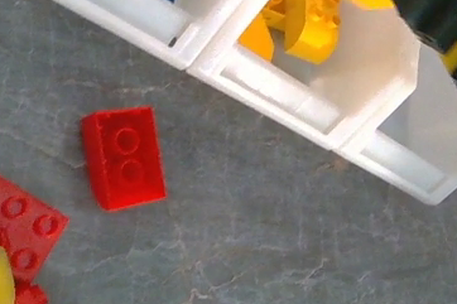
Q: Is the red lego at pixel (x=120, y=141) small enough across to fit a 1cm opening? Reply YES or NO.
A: NO
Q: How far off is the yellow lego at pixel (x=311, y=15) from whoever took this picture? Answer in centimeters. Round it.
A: 32cm
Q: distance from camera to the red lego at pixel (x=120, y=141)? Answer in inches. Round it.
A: 10in
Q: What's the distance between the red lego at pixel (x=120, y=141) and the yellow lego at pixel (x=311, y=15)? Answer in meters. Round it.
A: 0.14m
